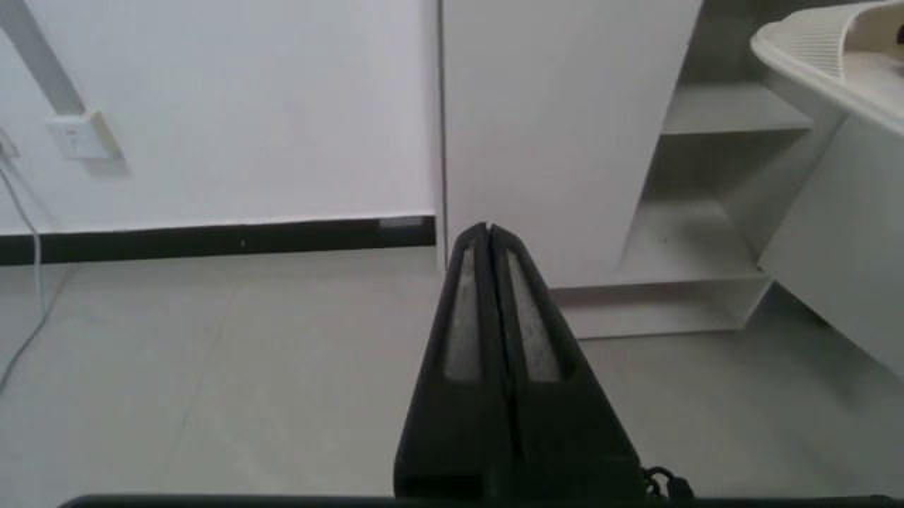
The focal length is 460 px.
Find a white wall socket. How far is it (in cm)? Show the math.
Position in the image: (79, 131)
Edges: (79, 116), (85, 159)
Apparent size = sqrt((85 - 79)^2 + (159 - 116)^2) = 43 px
Physical size ≈ 5.8 cm
Depth = focal length * physical size / apparent size = 460 * 5.8 / 43 = 62.0 cm
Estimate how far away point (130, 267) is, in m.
0.718
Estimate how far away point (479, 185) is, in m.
0.434
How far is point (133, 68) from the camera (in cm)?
55.8
